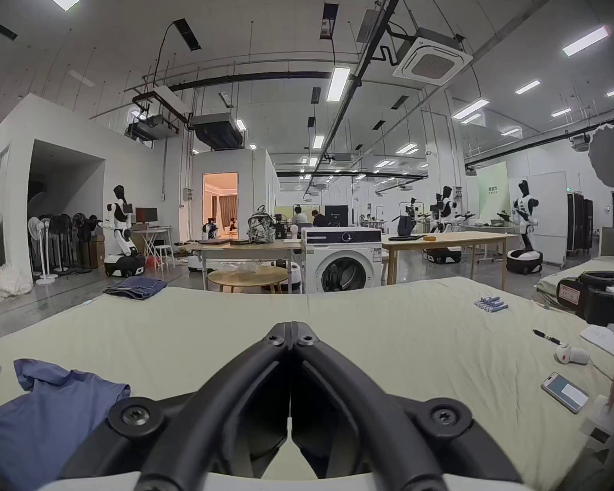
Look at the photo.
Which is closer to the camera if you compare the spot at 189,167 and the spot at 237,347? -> the spot at 237,347
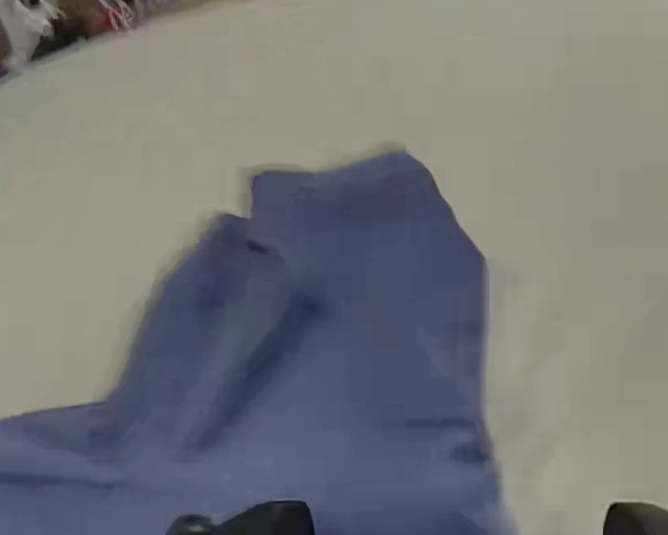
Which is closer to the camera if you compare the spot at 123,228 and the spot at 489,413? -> the spot at 489,413
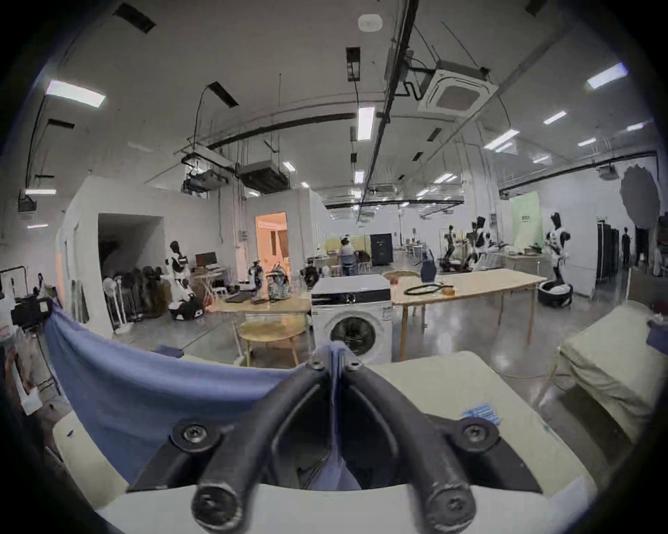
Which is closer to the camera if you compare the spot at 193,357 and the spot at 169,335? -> the spot at 193,357
